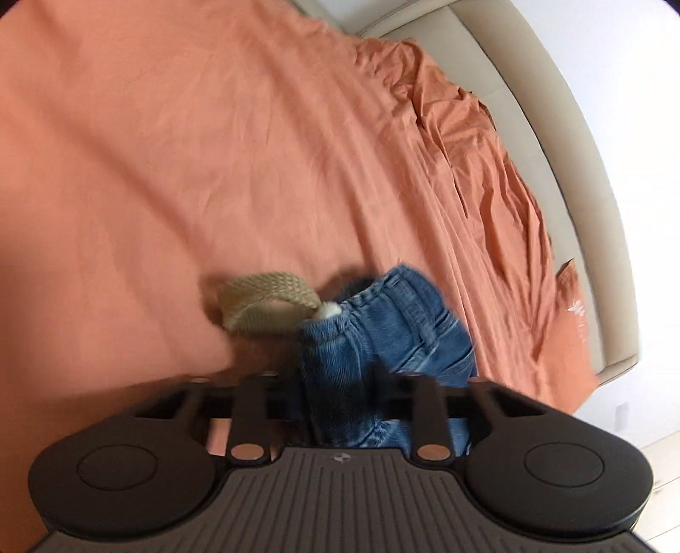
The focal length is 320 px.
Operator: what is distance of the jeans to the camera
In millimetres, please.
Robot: 145 millimetres
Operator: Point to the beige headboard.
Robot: (565, 170)
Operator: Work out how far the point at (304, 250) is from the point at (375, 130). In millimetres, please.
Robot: 203 millimetres
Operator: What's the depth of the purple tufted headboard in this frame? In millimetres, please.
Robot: can't see any purple tufted headboard
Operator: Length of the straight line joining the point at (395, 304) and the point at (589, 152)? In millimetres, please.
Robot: 1264 millimetres
